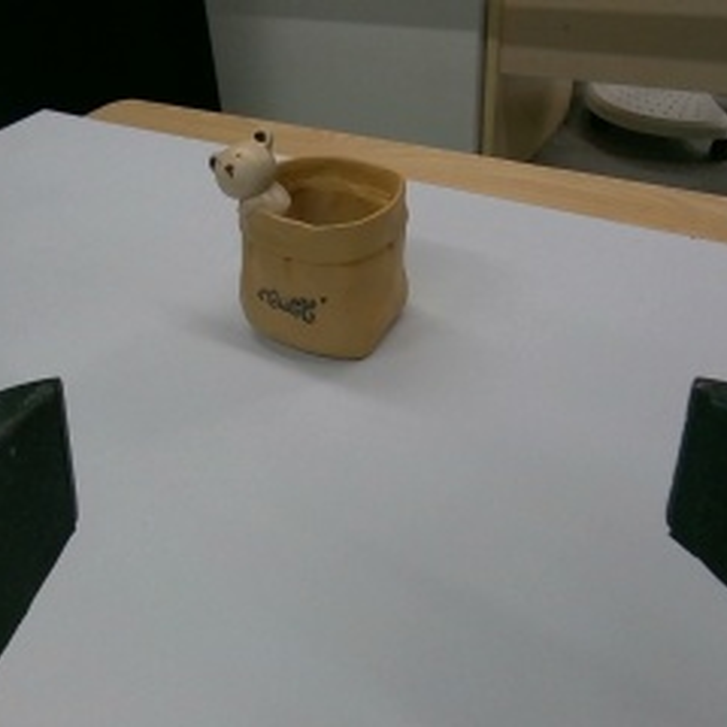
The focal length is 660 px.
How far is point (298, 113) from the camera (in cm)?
168.4
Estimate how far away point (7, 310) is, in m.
0.395
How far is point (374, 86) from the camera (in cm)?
154.6
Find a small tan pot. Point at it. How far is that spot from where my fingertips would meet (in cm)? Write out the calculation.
Where the fingertips would meet: at (362, 401), depth ≈ 11.2 cm
Small tan pot: at (322, 255), depth ≈ 28.5 cm
Forward = object depth - fingertip depth = 28.5 - 11.2 = 17.3 cm
Right of the fingertips ≈ -0.4 cm
Down from the fingertips ≈ -5.3 cm
Straight-line distance = √(forward² + right² + down²) = √(17.3² + (-0.4)² + (-5.3)²) = 18.1 cm
